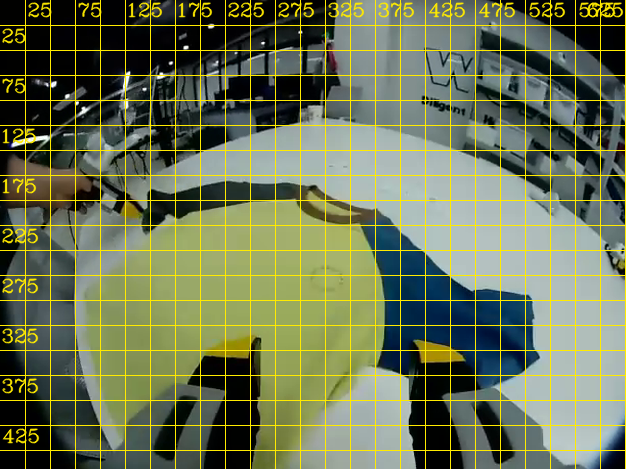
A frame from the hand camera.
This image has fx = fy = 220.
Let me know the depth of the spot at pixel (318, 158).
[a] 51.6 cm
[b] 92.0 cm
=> a
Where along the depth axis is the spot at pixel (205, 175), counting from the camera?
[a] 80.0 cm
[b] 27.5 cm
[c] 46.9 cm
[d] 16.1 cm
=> c
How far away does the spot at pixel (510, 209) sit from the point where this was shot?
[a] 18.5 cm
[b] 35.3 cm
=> b
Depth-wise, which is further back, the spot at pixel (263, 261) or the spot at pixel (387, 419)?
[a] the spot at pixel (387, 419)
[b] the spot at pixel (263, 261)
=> b
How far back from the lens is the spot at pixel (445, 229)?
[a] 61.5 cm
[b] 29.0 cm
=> b
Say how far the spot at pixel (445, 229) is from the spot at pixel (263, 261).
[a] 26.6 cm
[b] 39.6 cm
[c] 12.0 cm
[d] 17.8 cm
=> a
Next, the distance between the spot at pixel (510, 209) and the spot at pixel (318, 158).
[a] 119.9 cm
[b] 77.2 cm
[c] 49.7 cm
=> c
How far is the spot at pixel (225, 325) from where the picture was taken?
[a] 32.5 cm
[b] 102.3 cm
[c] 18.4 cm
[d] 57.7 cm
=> c
